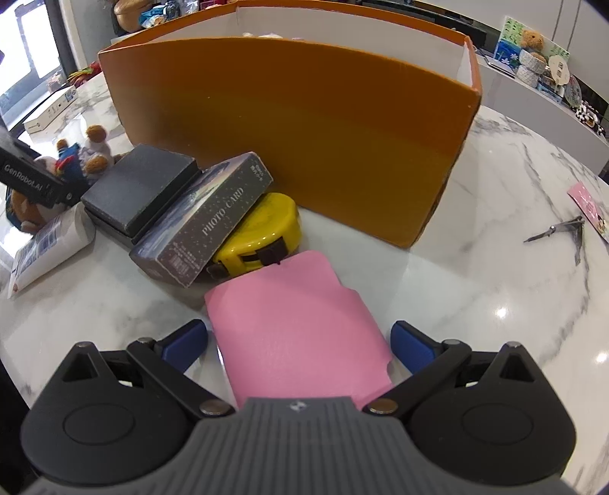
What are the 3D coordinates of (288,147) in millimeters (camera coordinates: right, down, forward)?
(-9, -62, 154)

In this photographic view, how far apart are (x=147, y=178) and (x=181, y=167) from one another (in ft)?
0.081

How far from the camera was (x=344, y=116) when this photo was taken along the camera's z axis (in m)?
0.121

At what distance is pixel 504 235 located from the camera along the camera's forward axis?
19.3cm

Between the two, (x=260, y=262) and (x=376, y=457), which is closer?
(x=376, y=457)

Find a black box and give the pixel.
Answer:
[140, 186]

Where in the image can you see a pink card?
(590,205)

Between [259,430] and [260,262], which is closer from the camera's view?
[259,430]

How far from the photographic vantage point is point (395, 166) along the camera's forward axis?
13.0 cm

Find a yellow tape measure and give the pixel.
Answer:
(262, 236)

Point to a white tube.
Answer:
(45, 247)

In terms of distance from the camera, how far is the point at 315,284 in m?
0.125

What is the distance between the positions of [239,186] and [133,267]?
9.6 centimetres

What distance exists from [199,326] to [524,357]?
0.128 metres

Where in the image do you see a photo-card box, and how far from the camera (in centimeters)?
[206, 216], 13.1 centimeters

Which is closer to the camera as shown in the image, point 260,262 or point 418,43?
point 260,262

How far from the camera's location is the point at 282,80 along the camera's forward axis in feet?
0.388

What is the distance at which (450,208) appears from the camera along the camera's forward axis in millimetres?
207

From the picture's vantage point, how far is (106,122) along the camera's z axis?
0.257 m

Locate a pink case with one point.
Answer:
[300, 335]

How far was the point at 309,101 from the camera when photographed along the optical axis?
12.2cm

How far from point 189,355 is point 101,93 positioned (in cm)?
49.8

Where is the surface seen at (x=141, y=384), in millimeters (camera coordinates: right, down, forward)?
(-56, 44, 77)
